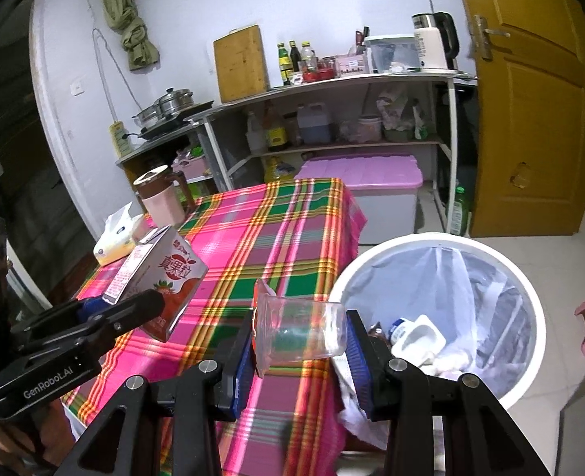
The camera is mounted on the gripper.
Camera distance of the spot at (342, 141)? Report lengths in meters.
1.161 meters
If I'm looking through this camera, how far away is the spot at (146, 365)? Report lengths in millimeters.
240 millimeters
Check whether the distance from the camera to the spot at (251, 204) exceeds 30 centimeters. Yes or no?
Yes
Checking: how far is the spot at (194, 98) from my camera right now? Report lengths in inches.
53.6 inches
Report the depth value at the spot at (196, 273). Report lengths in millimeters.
175 millimeters
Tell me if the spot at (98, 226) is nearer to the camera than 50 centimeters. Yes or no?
No
